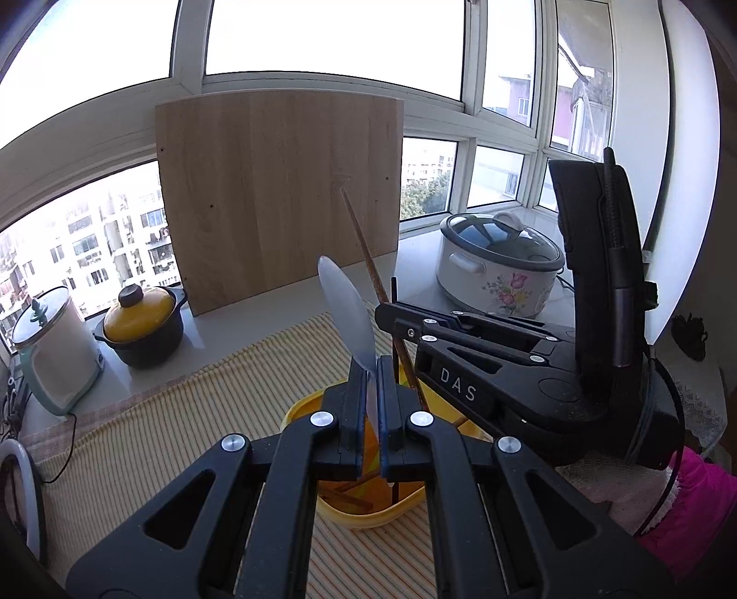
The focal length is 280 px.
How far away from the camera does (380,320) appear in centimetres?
18.5

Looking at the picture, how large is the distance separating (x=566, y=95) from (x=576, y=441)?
6.653 feet

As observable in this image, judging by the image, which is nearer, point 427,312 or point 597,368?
point 597,368

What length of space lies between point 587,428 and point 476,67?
1166 millimetres

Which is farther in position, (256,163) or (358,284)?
(358,284)

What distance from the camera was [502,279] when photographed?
1.524ft

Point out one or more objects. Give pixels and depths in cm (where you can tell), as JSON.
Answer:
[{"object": "chopstick", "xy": [364, 249]}, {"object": "wooden board", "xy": [277, 194], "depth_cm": 51.6}, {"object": "yellow striped cloth", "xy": [184, 415], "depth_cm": 30.9}, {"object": "yellow container", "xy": [300, 408]}, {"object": "white cooker", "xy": [55, 350]}, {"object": "yellow-lidded black pot", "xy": [141, 330], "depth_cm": 33.6}]

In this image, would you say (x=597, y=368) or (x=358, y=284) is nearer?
(x=597, y=368)

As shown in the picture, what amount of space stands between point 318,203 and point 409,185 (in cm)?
43.5

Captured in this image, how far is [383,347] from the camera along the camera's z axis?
46.0cm

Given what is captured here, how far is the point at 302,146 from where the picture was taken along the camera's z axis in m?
0.505

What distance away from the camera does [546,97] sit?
3.802ft

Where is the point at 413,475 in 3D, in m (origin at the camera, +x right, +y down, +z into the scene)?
(0.012, 0.051, 0.066)

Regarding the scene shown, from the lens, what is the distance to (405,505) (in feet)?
0.464

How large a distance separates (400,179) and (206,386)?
0.643 m

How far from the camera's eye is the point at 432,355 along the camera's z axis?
11.5 cm

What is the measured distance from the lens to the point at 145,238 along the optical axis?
0.459 m

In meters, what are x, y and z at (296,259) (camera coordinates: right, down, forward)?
(-0.158, -0.070, 0.609)
